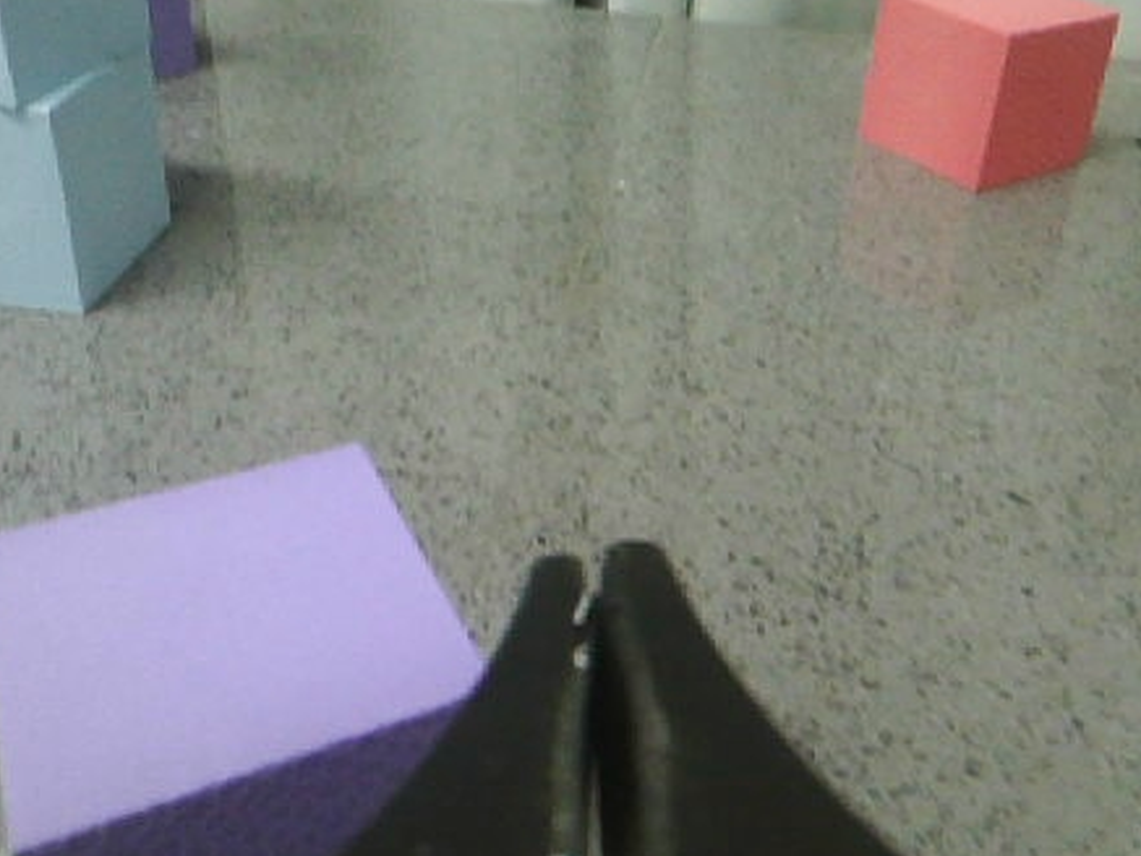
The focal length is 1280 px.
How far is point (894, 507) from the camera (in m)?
0.310
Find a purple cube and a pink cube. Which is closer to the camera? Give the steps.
Purple cube: pixel (228, 658), depth ≈ 17.6 cm
Pink cube: pixel (988, 66), depth ≈ 45.1 cm
Comparison: 17.6 < 45.1
Closer: purple cube
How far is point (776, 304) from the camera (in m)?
0.392
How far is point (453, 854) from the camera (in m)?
0.070
